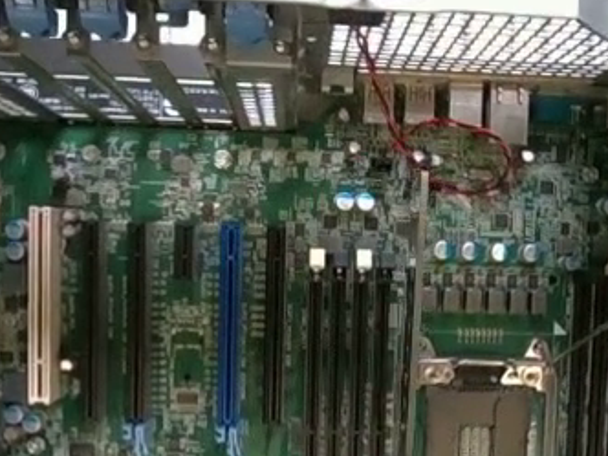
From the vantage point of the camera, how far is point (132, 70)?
0.251 meters

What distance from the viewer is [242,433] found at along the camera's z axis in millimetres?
330

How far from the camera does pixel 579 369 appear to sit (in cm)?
33.4

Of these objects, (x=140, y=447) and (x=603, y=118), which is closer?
(x=140, y=447)

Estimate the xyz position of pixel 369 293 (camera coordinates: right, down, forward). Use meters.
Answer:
(0.030, 0.031, 0.332)

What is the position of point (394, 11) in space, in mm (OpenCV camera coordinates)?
(23, -54, 189)

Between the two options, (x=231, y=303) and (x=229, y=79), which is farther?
(x=231, y=303)

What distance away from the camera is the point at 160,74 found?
253mm

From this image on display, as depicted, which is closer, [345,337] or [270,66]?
[270,66]

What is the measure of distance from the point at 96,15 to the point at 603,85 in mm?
222

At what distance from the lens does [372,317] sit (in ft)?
1.089

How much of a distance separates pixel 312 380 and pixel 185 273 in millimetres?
76

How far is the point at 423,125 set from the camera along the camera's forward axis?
0.330 m

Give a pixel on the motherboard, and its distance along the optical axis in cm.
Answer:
(196, 337), 33.2 cm

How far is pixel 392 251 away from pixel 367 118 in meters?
0.061

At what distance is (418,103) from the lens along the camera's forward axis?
323mm

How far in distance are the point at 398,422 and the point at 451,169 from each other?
4.73 inches

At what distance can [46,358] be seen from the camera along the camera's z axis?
0.320 meters
